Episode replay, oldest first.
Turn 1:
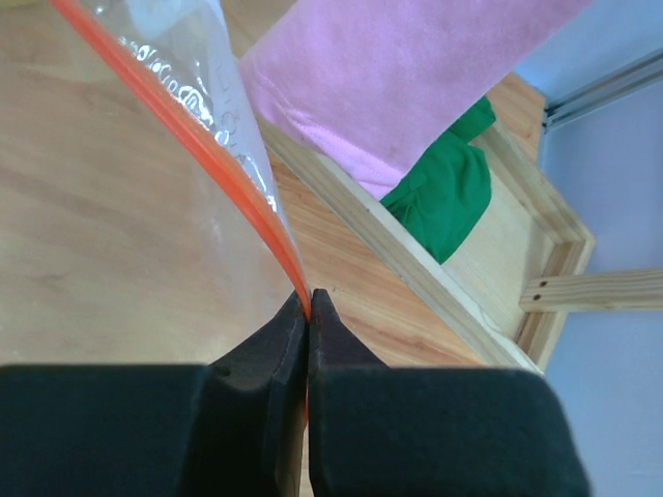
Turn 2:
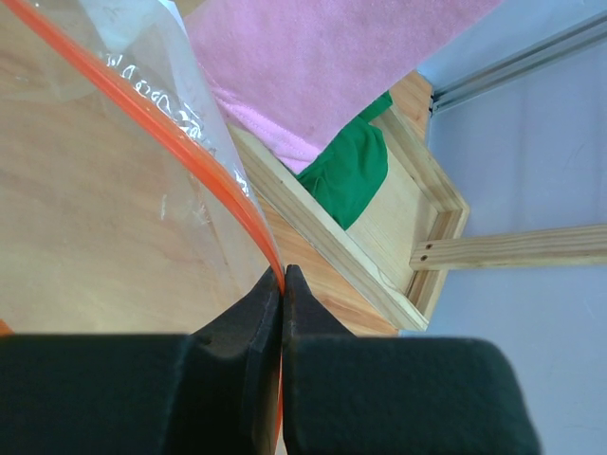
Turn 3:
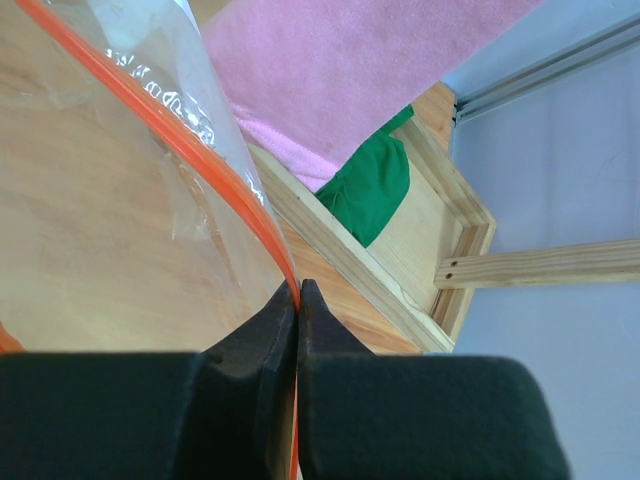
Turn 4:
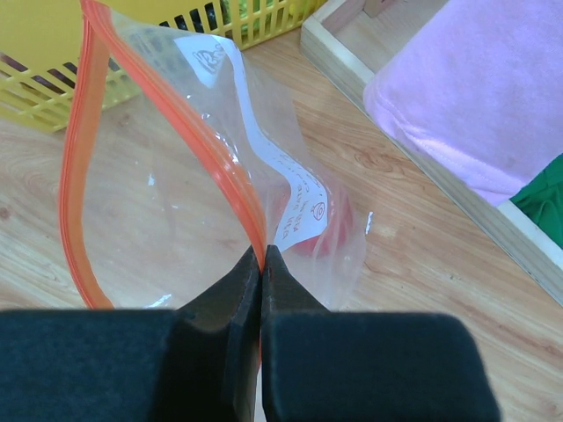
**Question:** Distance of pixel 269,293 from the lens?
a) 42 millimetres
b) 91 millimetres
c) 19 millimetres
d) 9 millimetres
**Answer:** b

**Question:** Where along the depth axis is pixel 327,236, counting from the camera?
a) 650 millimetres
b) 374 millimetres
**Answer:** b

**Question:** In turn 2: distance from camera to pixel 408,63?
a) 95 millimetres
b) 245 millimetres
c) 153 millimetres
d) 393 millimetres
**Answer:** c

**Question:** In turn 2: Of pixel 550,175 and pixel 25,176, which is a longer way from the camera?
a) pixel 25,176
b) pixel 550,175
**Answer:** b

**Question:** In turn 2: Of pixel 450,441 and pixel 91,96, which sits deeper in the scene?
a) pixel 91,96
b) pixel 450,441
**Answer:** a

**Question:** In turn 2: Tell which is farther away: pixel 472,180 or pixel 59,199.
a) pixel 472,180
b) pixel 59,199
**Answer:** a

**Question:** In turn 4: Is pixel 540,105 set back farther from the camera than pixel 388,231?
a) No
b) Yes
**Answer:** a

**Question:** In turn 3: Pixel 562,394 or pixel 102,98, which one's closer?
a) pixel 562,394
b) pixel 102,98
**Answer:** b

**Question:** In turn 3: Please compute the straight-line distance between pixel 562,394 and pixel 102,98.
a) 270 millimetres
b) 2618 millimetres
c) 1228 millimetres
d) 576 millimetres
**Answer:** d

